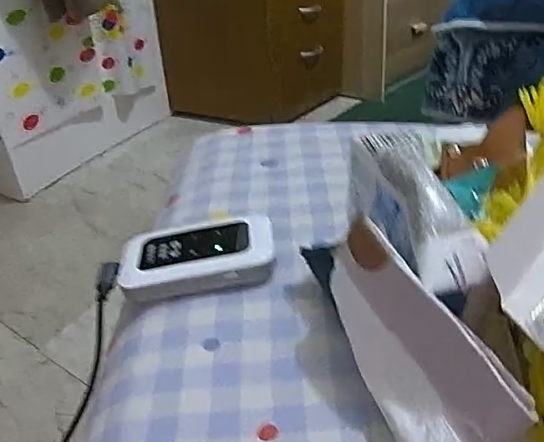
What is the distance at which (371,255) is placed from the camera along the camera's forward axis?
0.220 m

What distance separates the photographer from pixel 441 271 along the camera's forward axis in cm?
19.8

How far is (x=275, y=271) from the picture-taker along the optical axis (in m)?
0.318

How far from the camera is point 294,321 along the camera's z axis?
0.279 metres

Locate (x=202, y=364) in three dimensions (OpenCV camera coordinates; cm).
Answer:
(-3.7, 7.3, 25.8)

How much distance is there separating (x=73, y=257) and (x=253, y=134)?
0.792 meters

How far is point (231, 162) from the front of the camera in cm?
45.7

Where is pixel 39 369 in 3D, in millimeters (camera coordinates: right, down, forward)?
(-436, 249, 858)

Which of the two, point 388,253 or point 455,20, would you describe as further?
point 455,20

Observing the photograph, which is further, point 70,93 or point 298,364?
point 70,93

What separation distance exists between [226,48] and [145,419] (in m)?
1.447

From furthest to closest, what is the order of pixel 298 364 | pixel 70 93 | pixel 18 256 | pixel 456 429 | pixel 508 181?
pixel 70 93, pixel 18 256, pixel 508 181, pixel 298 364, pixel 456 429

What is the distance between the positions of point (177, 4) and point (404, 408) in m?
1.590

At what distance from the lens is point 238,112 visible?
5.349 ft

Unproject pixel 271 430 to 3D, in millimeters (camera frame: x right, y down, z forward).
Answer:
(-1, 94, 218)

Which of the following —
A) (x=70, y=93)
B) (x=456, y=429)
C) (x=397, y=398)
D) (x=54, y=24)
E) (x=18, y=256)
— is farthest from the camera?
(x=70, y=93)

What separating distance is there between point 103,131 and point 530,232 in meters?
1.546

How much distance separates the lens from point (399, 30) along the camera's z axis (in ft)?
5.641

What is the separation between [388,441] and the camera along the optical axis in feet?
0.680

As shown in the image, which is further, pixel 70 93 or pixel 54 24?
pixel 70 93

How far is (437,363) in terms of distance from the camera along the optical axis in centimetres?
19.0

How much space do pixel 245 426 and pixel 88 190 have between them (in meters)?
1.302

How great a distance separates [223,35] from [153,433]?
1.452m
